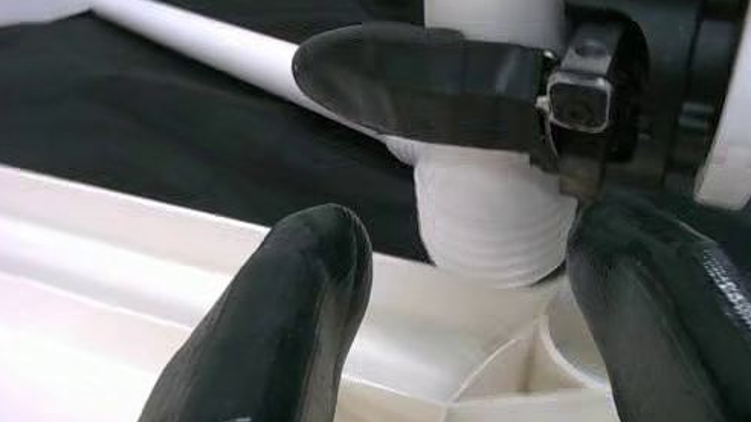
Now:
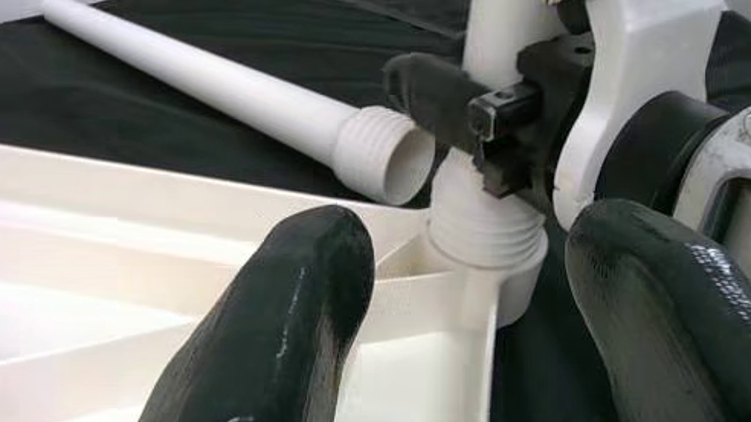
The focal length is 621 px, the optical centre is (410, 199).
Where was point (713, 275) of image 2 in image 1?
on the gripper
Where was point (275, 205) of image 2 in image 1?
hidden
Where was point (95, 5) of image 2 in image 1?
out of view
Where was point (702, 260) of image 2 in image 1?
on the gripper
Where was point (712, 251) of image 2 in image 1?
on the gripper
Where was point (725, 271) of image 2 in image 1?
on the gripper
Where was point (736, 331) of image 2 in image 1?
on the gripper
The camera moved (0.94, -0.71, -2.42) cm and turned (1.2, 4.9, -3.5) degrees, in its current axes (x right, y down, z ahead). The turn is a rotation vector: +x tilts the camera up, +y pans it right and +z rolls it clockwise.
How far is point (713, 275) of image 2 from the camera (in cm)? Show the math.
In image 1: it moves with the camera, so can't triangulate
Depth ~ 7.0 cm
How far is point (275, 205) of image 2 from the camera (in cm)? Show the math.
In image 1: hidden, so can't triangulate
Depth ~ 28.9 cm
